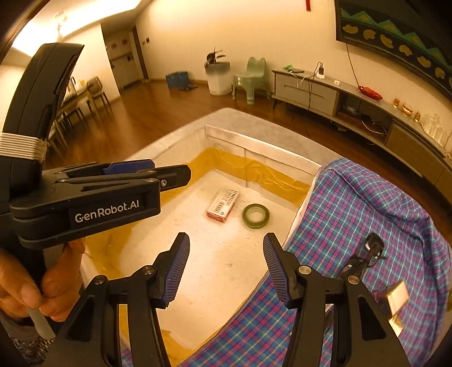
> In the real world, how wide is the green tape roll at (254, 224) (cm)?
4.7 cm, roughly.
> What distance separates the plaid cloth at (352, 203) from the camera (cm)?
29.8 cm or so.
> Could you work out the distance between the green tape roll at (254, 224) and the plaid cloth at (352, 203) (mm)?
Straight line: 222 mm.
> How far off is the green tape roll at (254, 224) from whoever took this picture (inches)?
Close to 11.3 in.
